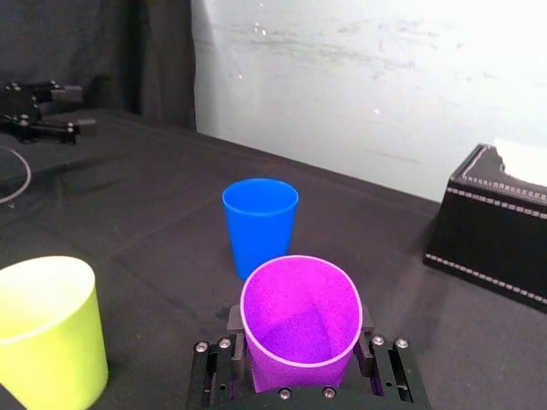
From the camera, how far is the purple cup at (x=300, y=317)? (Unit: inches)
7.5 in

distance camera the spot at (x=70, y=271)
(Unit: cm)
20.1 cm

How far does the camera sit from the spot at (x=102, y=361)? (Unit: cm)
20.7 cm

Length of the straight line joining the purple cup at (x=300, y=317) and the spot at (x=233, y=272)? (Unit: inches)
5.5 in

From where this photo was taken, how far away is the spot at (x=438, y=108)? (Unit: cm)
63.5 cm

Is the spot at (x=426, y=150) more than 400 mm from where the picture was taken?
yes

